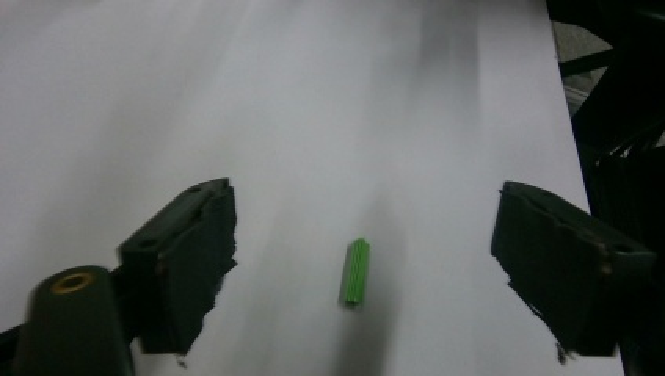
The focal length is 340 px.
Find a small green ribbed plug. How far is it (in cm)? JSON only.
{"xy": [356, 271], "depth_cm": 13.4}
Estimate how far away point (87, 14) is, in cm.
16.2
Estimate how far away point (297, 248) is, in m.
0.135
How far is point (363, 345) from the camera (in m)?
0.124
